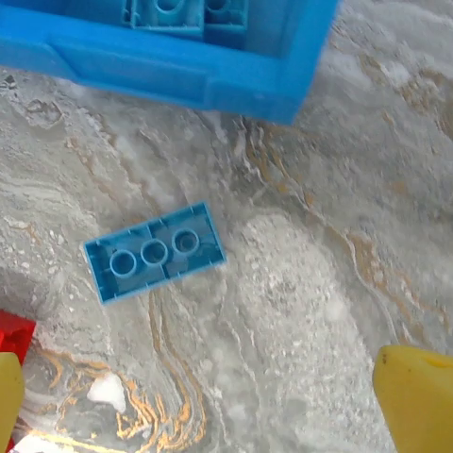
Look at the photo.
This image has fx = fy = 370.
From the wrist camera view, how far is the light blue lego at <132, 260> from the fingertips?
About 0.105m straight-line.
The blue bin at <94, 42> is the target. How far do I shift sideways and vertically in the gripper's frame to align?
The sideways and vertical offset from the gripper's axis to the blue bin at <94, 42> is 0.043m left and 0.076m up.
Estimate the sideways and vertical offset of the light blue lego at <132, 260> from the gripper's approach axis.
It's 0.032m left and 0.025m down in the gripper's frame.
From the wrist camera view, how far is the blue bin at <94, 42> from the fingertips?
About 0.136m straight-line.
